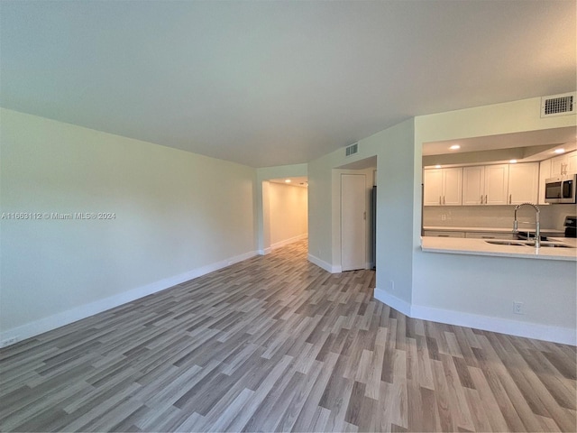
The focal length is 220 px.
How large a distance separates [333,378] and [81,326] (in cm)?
323

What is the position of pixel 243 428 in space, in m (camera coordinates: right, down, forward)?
(-0.31, 1.46, 1.53)

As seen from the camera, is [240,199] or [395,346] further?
[240,199]

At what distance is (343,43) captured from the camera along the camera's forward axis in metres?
1.51

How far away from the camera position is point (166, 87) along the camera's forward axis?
2.03 m

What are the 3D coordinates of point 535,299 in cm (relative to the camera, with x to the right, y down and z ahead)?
(275, 92, 246)

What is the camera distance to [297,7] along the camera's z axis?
1.23 meters

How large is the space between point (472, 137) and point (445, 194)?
2.62 metres

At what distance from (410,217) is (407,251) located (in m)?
0.46

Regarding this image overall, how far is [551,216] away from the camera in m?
4.23

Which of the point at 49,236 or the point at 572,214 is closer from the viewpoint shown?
the point at 49,236

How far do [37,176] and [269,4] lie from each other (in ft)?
11.1

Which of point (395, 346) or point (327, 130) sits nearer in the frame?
point (395, 346)

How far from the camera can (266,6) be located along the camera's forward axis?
1.23 m

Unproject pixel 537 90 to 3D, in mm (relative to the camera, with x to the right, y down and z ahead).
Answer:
(2476, -1249, 2205)

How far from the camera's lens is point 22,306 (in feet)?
8.54

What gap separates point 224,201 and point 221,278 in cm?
186

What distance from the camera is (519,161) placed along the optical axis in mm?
4301

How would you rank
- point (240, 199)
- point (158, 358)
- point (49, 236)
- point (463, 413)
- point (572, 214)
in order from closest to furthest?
point (463, 413), point (158, 358), point (49, 236), point (572, 214), point (240, 199)

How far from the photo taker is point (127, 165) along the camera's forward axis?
359 cm

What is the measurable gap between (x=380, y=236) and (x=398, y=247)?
0.41m

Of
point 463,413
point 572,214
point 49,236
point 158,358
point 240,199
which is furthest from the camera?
point 240,199

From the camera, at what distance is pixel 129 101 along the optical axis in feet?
7.60
